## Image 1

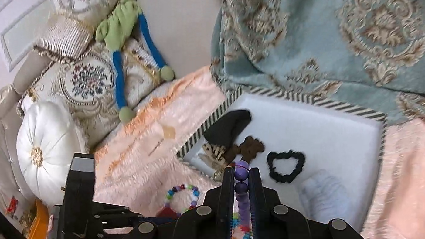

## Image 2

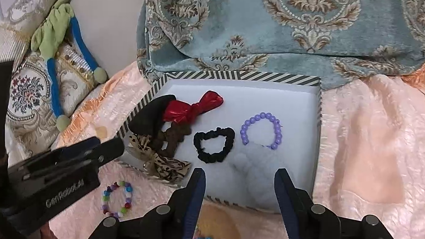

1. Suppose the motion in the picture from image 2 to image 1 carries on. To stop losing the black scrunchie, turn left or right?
right
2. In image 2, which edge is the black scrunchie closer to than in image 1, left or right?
left
